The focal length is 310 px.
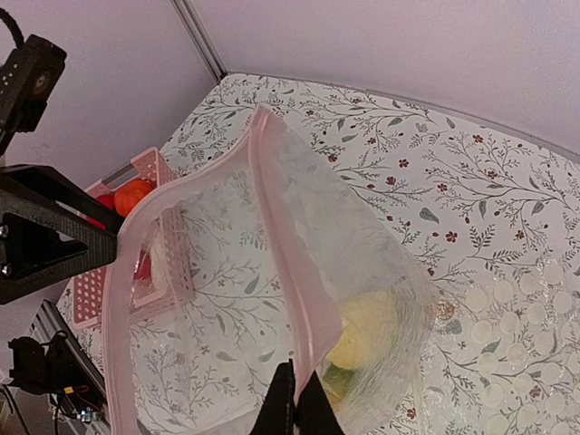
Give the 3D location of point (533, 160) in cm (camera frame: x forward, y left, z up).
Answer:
(39.8, -40.1, 9.1)

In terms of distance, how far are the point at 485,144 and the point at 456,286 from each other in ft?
0.832

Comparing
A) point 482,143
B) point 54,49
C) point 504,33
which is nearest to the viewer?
point 54,49

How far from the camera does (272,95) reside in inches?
24.91

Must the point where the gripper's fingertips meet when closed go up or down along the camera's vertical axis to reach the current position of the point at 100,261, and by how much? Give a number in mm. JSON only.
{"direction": "up", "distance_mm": 29}

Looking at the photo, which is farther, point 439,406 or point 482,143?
point 482,143

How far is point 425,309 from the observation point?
0.352 metres

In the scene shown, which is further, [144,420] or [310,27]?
[310,27]

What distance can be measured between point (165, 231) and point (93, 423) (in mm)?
375

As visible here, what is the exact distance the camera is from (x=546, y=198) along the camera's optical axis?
36.4 centimetres

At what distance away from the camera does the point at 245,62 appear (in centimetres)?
69.2

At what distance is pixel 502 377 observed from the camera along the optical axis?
27.9cm

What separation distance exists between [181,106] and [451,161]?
2.093 feet

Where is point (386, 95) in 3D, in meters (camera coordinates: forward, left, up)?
(0.547, -0.183, 0.232)

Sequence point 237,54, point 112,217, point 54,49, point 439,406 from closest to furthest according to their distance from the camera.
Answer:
point 54,49, point 112,217, point 439,406, point 237,54

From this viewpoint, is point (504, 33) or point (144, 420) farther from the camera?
point (144, 420)

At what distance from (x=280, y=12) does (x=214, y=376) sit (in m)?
0.640

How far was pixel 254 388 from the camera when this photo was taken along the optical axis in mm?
361

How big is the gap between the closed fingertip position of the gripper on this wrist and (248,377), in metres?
0.327

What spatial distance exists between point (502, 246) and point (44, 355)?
0.751 m

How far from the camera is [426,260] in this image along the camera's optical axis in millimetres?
382

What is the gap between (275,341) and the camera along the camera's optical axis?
0.386 m

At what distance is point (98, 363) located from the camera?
1.407ft

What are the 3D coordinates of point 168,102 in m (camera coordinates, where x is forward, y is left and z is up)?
(0.686, 0.305, 0.279)

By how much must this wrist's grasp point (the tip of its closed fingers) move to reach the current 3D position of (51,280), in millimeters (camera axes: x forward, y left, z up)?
(31, 126, 19)

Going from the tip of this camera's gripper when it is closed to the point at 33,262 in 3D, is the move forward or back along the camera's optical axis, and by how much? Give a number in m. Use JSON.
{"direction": "forward", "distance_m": 0.049}

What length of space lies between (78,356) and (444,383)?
0.603m
